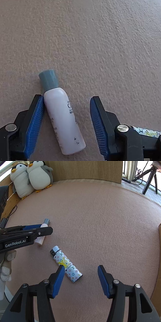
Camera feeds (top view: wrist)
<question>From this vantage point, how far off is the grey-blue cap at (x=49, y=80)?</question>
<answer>The depth of the grey-blue cap at (x=49, y=80) is 4.7 in.</answer>
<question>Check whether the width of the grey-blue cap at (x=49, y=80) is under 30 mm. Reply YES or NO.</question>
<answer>YES</answer>
